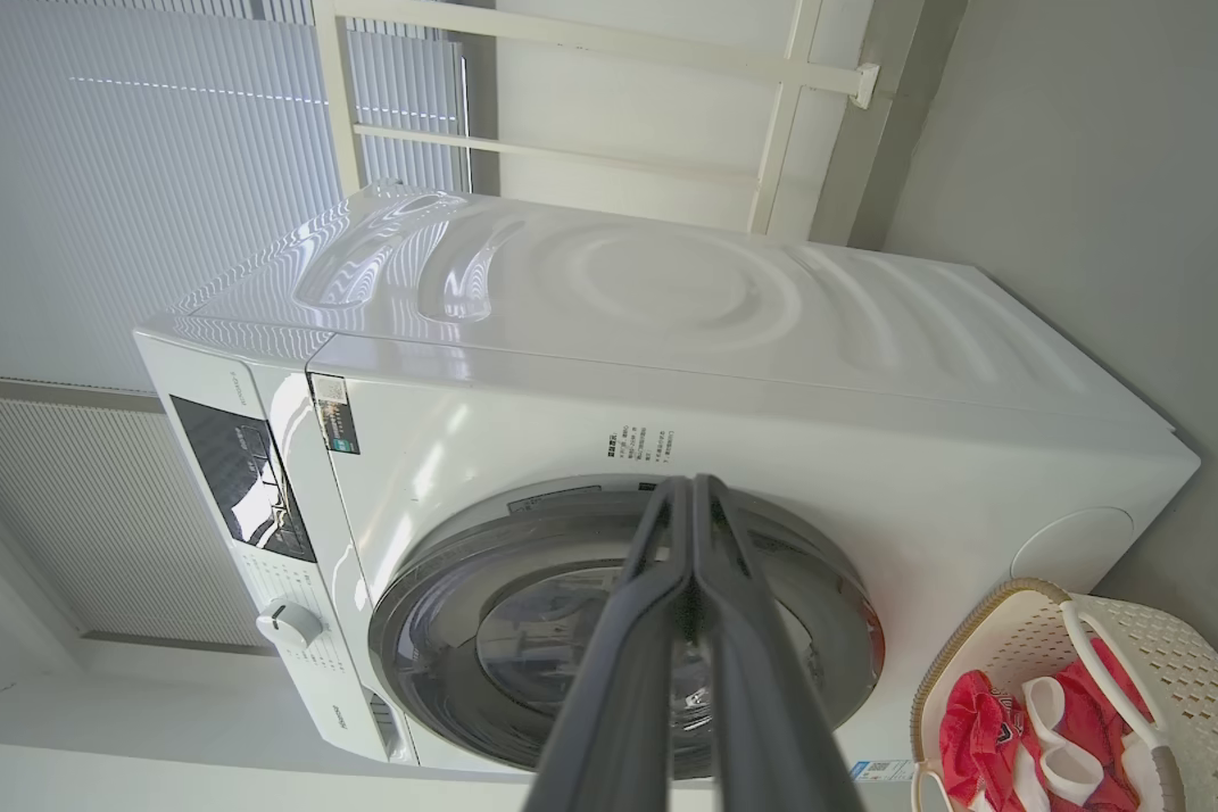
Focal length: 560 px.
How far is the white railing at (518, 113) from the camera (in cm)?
110.9
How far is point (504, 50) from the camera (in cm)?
115.3
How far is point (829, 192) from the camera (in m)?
1.265
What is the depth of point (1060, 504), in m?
0.472
